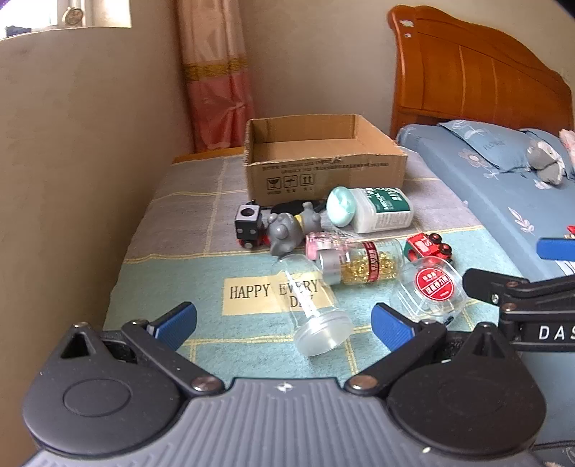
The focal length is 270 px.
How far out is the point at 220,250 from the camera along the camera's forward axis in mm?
349

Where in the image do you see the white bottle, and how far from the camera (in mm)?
[374,210], 331 mm

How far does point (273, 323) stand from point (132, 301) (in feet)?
0.578

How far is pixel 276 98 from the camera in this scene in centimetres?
115.4

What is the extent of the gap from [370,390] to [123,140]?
579 mm

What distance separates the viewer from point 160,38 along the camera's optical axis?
0.558 m

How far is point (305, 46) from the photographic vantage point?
39.09 inches

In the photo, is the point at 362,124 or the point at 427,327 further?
the point at 362,124

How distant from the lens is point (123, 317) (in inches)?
10.50

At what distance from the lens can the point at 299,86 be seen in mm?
1121

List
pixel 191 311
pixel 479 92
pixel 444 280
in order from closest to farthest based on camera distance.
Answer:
pixel 191 311 → pixel 444 280 → pixel 479 92

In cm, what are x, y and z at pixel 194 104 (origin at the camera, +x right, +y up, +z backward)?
(-33.2, 50.2, -85.5)

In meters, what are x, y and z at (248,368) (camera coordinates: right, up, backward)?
(-0.033, -0.117, -0.227)

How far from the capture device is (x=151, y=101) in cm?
56.9

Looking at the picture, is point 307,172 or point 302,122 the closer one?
point 307,172

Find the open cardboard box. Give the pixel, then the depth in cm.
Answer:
[323,158], 36.5 cm

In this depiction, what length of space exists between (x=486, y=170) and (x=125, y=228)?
3.676 feet

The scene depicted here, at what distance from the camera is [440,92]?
3.176ft

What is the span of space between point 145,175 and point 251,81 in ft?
2.650

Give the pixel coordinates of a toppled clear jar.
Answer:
(313, 309)
